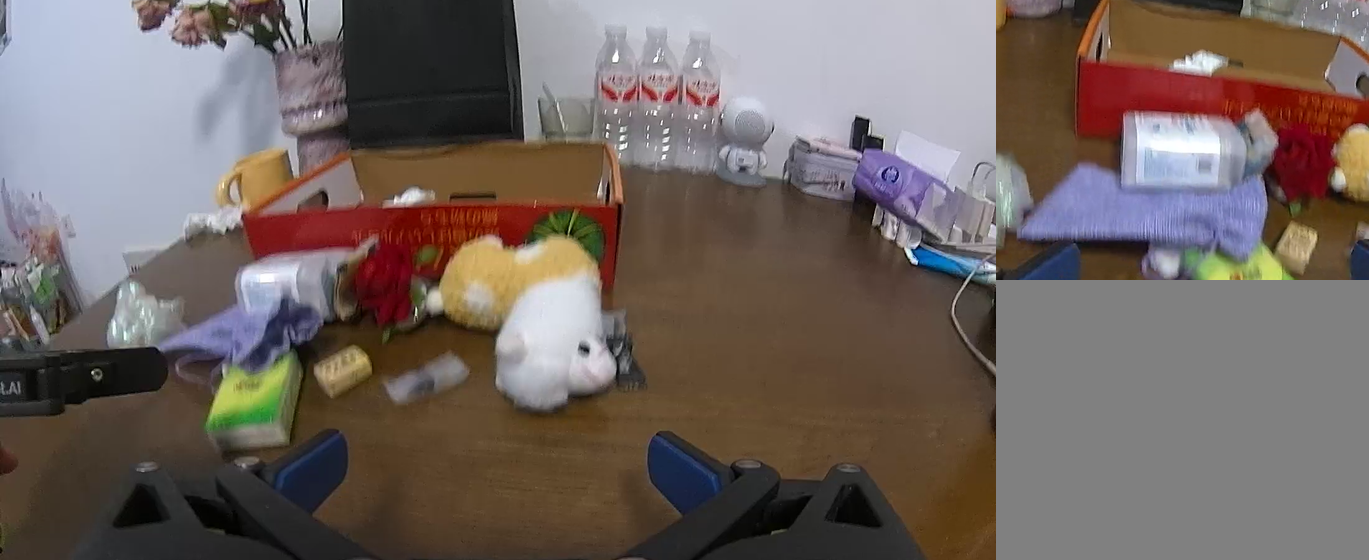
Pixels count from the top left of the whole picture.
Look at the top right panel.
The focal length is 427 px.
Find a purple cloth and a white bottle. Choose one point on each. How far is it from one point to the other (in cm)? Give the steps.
Purple cloth: pixel (1150, 207), depth: about 24.9 cm
White bottle: pixel (1181, 150), depth: about 28.5 cm
Offset in the image plane: about 3.7 cm
Depth offset = 28.5 - 24.9 = 3.6 cm
Straight-line distance = sqrt(offset in the image plane^2 + depth offset^2) = sqrt(3.7^2 + 3.6^2) = 5.2 cm
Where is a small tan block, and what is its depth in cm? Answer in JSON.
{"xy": [1297, 246], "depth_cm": 27.3}
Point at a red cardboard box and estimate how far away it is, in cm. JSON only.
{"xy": [1218, 105], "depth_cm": 34.9}
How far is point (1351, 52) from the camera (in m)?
0.554
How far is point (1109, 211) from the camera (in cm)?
24.8
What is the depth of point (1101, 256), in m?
0.245
